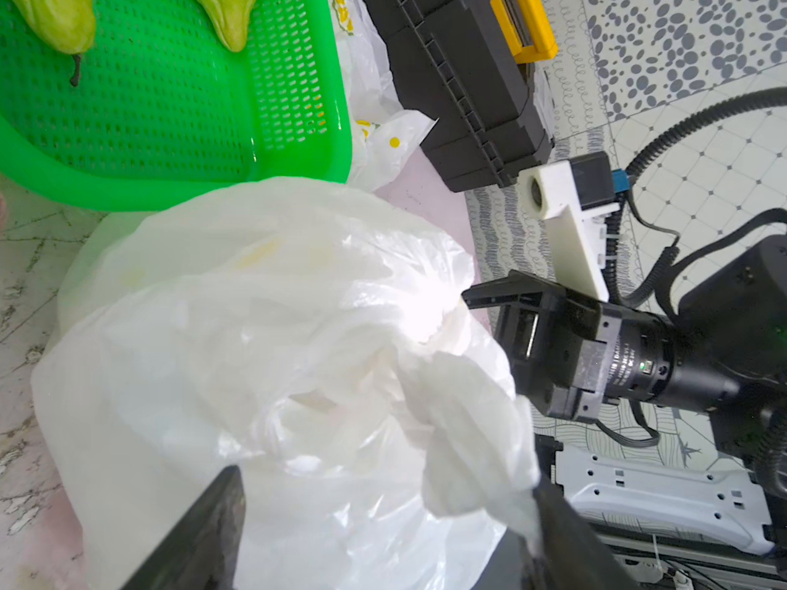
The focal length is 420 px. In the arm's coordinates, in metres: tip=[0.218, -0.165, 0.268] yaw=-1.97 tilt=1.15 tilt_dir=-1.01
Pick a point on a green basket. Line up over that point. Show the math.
Green basket: pixel (183, 118)
Where the gripper would land: (32, 453)
Error right in the image ~ 0.041 m
Error up in the image ~ 0.240 m
Image right, in the arm's axes = (cos(yaw), sin(yaw)) = (cos(-1.97), sin(-1.97)) = (-0.389, -0.921)
Image up, in the arm's axes = (-sin(yaw), cos(yaw)) = (0.921, -0.389)
Move = error right * image right + error up * image up = 0.041 * (-0.389, -0.921) + 0.240 * (0.921, -0.389) = (0.205, -0.131) m
Goal = tip + move = (0.218, -0.165) + (0.205, -0.131) = (0.423, -0.296) m
Distance to move = sqrt(0.205**2 + (-0.131)**2) = 0.243 m
Lined up to begin with (within 0.02 m)? 0.243 >= 0.02, so no
